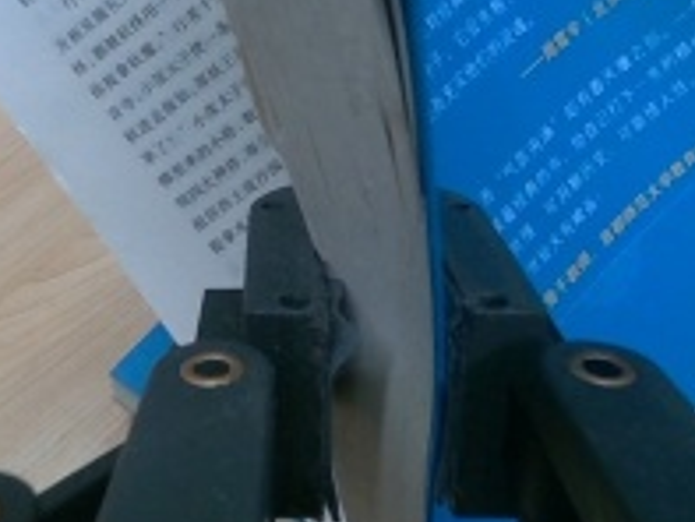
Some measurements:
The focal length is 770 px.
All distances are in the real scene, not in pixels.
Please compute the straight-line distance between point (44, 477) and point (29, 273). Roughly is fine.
0.09 meters
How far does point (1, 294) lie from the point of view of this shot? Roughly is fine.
0.30 meters
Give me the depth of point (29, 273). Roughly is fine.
0.31 meters
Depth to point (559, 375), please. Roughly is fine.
0.07 meters
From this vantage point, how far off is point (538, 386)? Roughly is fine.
0.07 meters
